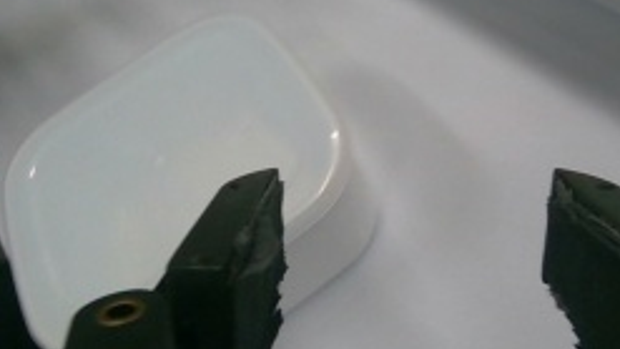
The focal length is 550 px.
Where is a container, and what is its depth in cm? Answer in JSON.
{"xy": [176, 131], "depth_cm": 20.2}
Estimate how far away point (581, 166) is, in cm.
22.1
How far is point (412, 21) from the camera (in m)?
0.282
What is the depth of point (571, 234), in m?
0.090
